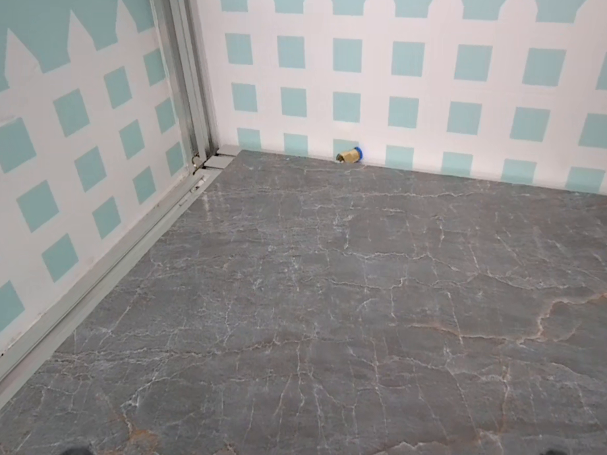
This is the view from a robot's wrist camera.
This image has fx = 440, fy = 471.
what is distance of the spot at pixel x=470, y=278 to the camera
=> 313 millimetres
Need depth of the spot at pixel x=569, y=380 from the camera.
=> 246 millimetres
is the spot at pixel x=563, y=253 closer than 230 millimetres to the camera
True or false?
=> false
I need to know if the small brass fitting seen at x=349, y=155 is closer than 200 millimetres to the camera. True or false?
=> false
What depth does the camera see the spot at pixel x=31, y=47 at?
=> 332 millimetres
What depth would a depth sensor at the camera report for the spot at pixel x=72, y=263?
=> 397 millimetres
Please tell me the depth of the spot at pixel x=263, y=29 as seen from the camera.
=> 456 millimetres
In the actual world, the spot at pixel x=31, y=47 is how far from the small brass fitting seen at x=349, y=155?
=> 297 millimetres
